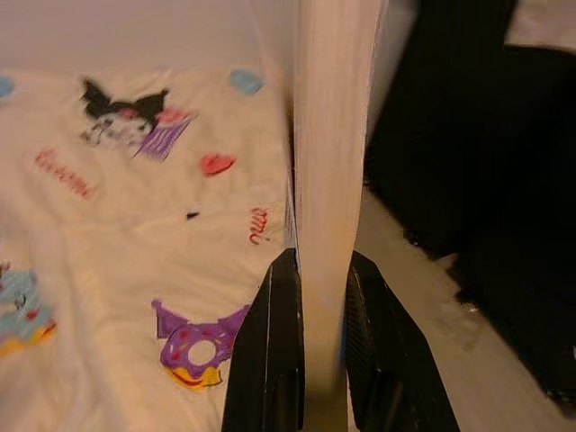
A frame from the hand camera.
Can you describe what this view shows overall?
A cream fabric printed with colorful cartoon characters and red lettering covers the left side. A long pale strip runs upright through the middle, in front of two black gripper fingers. The right side has large dark shapes above a plain, light surface, and the picture is dim and a bit blurry.
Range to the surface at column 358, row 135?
Looks like 0.075 m.
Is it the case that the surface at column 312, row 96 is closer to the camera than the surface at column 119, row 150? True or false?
True
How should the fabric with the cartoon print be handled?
Pinch a fold and lift gently.
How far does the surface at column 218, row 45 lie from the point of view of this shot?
0.923 m, roughly.
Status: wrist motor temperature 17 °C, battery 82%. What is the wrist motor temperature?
The wrist motor temperature is 17 °C.
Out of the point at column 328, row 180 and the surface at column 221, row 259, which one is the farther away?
The surface at column 221, row 259 is farther.
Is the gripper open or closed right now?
Mostly closed, with the fingertips close together.
